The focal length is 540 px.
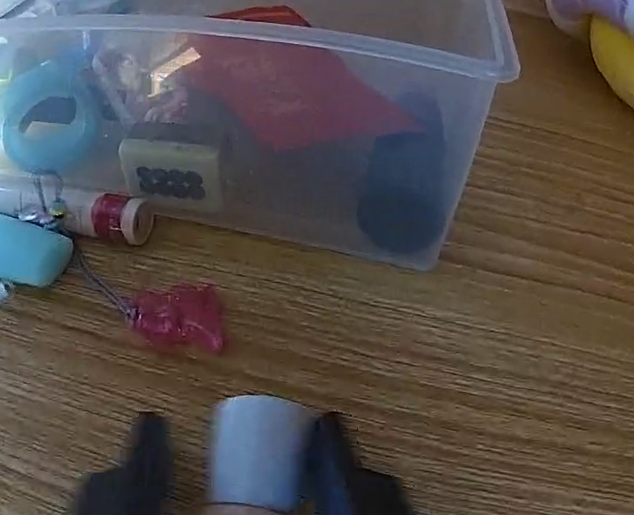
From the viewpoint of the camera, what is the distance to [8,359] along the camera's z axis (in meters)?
0.138

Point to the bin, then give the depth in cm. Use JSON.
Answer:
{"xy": [496, 57], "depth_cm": 11.7}

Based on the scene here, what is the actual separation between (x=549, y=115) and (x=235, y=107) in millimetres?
175

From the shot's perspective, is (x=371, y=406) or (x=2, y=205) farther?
(x=2, y=205)

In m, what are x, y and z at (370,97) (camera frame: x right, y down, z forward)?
(0.014, -0.038, 0.127)

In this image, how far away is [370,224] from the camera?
0.526ft

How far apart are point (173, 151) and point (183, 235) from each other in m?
0.032

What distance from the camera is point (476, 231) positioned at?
7.24 inches

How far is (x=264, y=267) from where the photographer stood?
0.550ft

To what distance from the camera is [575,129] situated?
0.238 metres

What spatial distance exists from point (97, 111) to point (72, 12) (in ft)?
0.635

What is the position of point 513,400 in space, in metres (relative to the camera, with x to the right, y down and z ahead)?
(0.055, 0.038, 0.140)

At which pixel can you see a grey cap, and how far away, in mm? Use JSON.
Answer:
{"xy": [259, 453], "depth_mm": 107}

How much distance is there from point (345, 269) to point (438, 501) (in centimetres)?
7.6

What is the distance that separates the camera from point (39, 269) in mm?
149

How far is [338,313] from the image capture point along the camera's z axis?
15.7 centimetres

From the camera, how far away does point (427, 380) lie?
14.3 cm

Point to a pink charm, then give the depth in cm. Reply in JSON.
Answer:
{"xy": [184, 316], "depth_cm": 14.7}

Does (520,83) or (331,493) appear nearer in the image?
(331,493)
